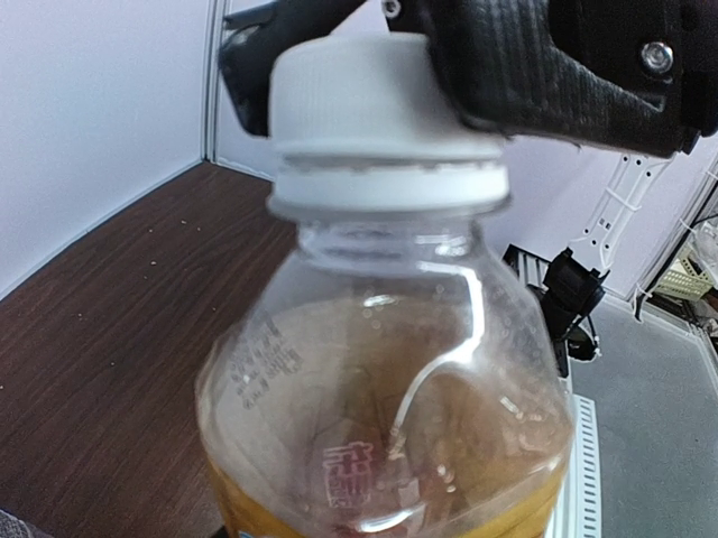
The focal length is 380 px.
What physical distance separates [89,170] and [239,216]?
28.4 centimetres

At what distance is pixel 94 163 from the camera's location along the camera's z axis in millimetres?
498

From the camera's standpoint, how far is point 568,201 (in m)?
0.650

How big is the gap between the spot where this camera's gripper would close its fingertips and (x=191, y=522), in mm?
282

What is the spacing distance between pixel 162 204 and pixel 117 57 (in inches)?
10.97

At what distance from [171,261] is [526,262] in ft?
2.126

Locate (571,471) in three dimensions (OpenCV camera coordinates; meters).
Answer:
(0.245, 0.231, 0.372)

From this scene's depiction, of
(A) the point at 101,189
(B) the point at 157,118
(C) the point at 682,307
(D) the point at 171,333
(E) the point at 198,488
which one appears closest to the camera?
(E) the point at 198,488

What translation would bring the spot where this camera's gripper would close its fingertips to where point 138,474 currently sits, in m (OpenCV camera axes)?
(-0.218, 0.130, 0.186)

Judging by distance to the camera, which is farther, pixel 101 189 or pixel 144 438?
pixel 101 189

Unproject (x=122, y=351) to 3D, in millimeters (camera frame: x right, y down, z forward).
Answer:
(-288, 83, 374)

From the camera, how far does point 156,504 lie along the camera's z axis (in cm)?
26.3

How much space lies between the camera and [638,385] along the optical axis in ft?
1.660

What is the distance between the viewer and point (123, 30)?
1.416ft

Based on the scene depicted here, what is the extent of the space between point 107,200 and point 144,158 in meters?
0.112

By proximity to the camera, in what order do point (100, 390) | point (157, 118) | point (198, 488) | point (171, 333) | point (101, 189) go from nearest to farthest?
1. point (198, 488)
2. point (100, 390)
3. point (171, 333)
4. point (101, 189)
5. point (157, 118)

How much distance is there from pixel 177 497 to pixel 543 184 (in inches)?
28.89

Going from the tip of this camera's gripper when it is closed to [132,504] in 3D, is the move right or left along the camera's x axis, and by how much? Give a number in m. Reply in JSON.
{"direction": "left", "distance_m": 0.215}

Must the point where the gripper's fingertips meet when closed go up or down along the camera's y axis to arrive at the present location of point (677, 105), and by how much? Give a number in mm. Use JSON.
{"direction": "up", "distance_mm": 89}

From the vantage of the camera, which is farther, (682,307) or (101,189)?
(682,307)

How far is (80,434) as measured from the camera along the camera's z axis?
285mm

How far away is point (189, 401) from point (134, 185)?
1.566ft

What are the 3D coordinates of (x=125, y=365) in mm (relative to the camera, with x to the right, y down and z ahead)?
(-276, 97, 361)

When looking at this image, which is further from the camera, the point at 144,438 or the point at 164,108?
the point at 164,108

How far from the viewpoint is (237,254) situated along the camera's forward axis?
0.550m

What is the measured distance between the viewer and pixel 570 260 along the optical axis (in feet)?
1.533

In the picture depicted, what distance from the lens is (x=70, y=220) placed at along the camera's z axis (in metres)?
0.485
